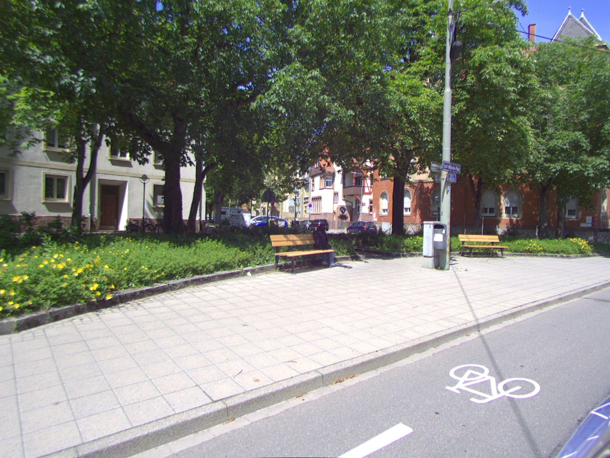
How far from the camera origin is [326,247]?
9.93 metres

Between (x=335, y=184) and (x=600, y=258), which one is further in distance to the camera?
(x=335, y=184)

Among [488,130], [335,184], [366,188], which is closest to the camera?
[488,130]

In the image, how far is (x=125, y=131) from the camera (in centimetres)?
1112

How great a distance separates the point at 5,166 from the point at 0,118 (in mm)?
6402

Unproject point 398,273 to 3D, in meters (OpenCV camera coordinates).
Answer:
(2.37, 1.07, 9.60)

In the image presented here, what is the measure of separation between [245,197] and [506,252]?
6513 cm

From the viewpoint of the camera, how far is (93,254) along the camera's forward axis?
244 inches

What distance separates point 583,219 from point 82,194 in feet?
128

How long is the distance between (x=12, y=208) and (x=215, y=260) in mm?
19982

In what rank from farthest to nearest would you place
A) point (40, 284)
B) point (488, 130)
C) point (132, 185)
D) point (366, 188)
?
1. point (366, 188)
2. point (132, 185)
3. point (488, 130)
4. point (40, 284)

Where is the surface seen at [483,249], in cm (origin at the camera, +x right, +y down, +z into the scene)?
(743, 83, 1582)

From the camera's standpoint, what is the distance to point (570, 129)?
2116 cm

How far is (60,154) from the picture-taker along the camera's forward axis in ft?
66.8

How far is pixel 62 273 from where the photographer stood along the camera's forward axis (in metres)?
5.06

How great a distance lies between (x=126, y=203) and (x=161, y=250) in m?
21.2

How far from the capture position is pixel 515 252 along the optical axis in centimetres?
1609

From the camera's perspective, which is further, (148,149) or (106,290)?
(148,149)

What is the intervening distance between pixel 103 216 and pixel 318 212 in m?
40.7

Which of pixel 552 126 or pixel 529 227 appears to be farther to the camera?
pixel 529 227

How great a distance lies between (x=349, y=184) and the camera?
58.2 metres

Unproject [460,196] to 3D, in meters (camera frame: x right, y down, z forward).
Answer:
(14.65, -2.92, 35.88)

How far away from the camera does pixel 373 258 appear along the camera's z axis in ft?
40.0
